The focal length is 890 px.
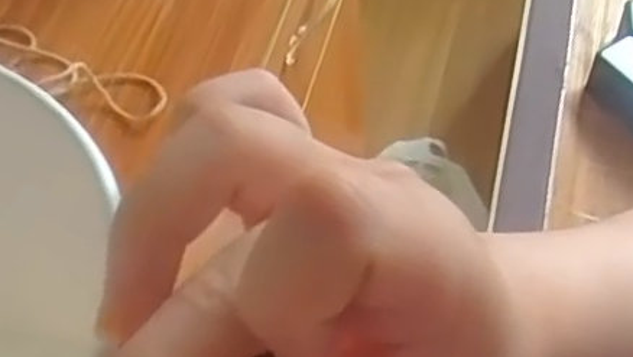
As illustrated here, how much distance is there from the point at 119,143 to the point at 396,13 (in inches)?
47.77

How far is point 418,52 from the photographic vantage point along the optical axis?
1.582m

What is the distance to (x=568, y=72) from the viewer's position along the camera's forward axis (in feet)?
2.815

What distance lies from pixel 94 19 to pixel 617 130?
54.7 cm

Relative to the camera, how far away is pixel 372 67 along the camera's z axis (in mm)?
1571

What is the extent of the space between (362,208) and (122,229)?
0.050 meters

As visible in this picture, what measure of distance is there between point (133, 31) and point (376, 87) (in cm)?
114.4

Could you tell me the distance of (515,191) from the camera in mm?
905

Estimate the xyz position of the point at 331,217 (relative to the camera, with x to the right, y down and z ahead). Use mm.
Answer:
(3, 7, 156)

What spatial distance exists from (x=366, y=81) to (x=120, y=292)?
1.409m

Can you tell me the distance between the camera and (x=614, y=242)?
1.108ft

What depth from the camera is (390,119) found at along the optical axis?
1605 millimetres

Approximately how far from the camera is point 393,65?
1.583 metres

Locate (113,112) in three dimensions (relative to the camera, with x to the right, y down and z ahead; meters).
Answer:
(-0.088, -0.030, 0.416)

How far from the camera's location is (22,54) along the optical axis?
0.438 m

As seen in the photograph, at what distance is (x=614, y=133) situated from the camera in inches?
32.69

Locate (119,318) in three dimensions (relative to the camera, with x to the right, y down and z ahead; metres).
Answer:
(-0.038, 0.027, 0.183)
